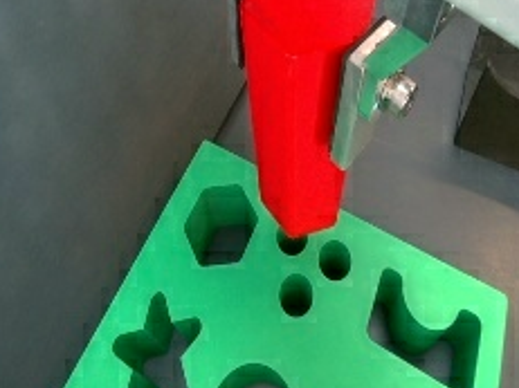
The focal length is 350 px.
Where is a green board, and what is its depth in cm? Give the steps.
Location: (263, 315)
Opposite edges: (115, 296), (504, 296)
Span in pixels = 504 − 115 = 389 px
True span ≈ 25.2 cm
Depth = focal length × true span / span in pixels = 350 × 25.2 / 389 = 22.7 cm
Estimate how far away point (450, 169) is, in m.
0.32
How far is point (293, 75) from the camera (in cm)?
11.1
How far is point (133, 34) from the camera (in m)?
0.30
